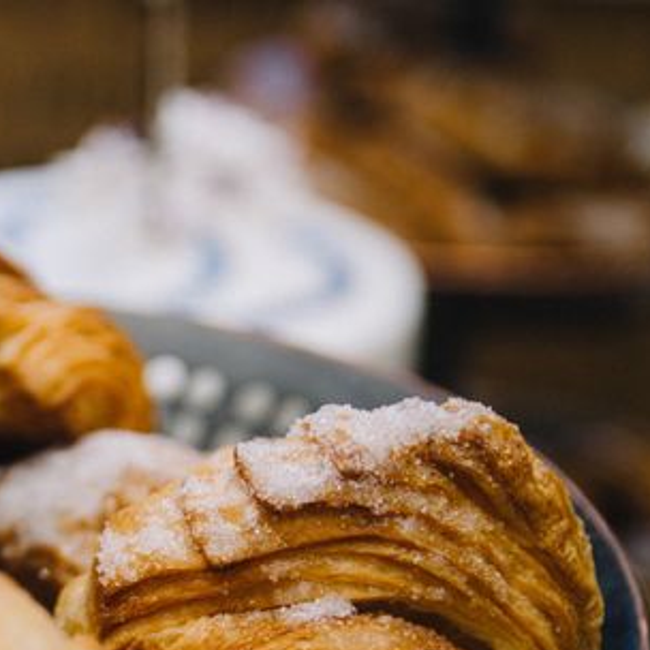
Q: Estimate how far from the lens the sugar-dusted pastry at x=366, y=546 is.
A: 36.9 centimeters
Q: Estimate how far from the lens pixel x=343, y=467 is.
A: 37.0 centimeters
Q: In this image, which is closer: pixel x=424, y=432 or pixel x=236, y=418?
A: pixel x=424, y=432
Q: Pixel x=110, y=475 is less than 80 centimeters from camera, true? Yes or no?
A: yes
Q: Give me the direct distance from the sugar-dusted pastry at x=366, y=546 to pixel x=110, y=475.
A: 8.0 centimeters
